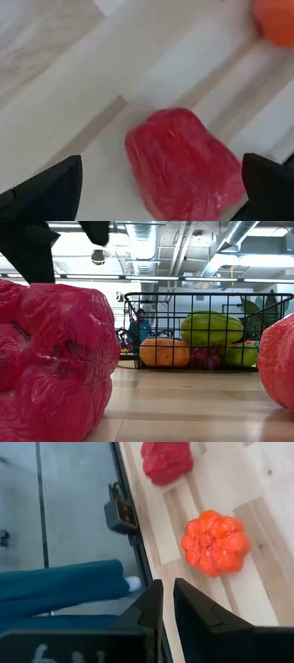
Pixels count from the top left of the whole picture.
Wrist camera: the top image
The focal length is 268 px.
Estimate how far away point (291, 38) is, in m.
0.17
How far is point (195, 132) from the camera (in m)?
0.16
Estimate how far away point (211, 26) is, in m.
0.19
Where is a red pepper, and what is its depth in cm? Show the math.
Location: (183, 170)
Endpoints: (137, 125), (220, 214)
Size in the image = sqrt((220 - 137)**2 + (214 - 125)**2) = 122 px
Physical size ~ 7.0 cm
Distance from the camera = focal length * physical size / size in the image = 268 * 7.0 / 122 = 15.4 cm
